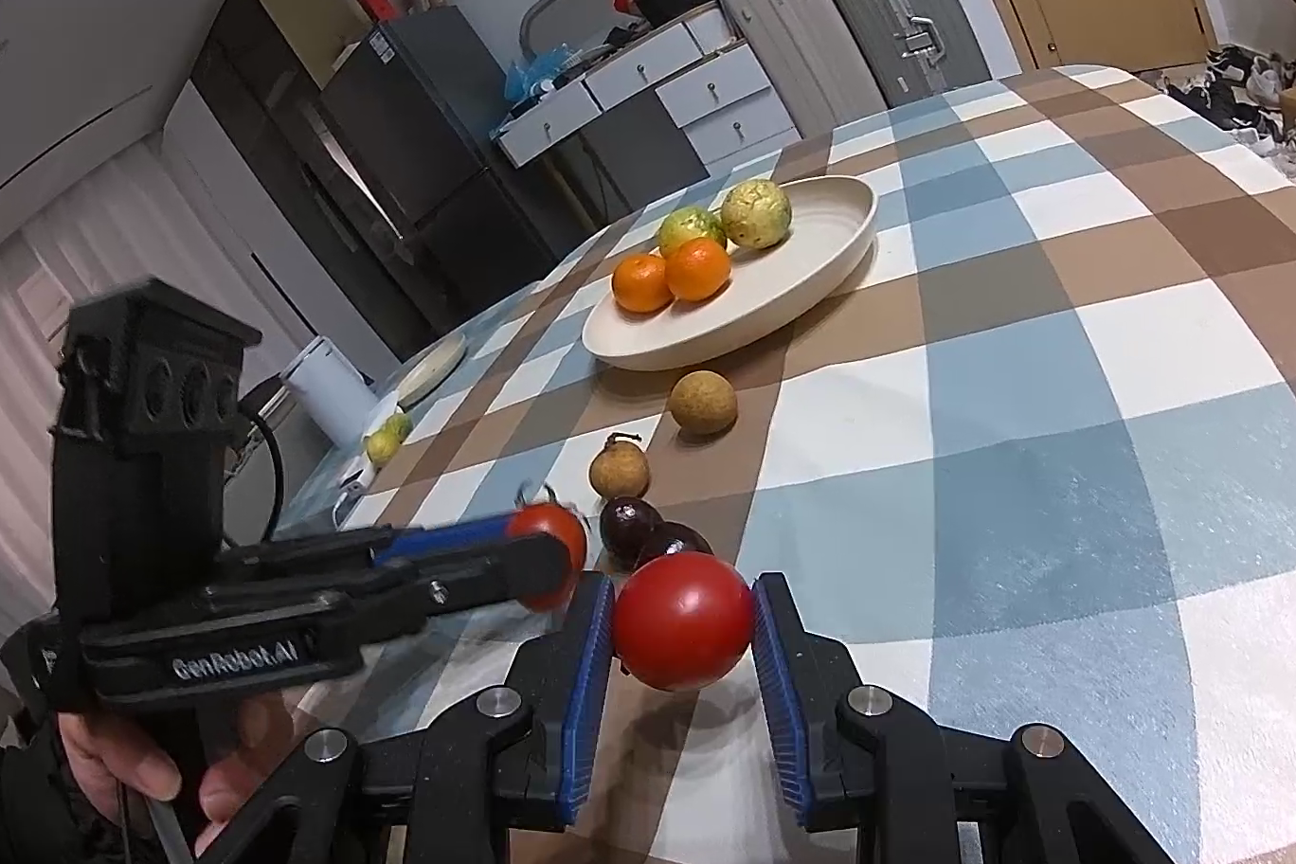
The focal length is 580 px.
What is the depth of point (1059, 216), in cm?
23.6
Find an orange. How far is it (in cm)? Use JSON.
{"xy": [697, 267], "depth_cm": 34.8}
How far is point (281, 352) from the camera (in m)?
3.067
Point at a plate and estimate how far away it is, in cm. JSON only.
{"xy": [697, 340], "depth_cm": 27.8}
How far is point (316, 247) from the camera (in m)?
2.720
